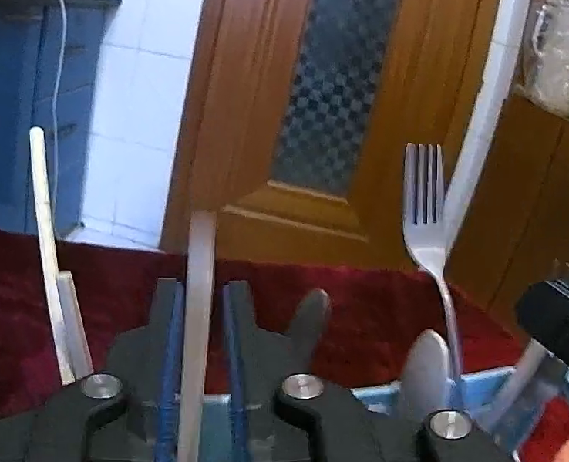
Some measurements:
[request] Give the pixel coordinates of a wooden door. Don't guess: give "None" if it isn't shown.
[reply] (364, 12)
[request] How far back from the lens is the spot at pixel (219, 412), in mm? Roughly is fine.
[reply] Looks like 151mm.
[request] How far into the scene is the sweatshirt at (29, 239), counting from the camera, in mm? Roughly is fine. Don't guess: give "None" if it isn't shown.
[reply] None
